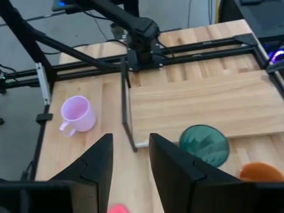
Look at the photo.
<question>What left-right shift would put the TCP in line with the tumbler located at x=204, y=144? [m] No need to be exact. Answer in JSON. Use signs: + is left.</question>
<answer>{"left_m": -0.19}</answer>
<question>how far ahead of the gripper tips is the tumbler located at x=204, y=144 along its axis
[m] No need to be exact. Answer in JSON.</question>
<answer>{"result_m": 0.28}</answer>
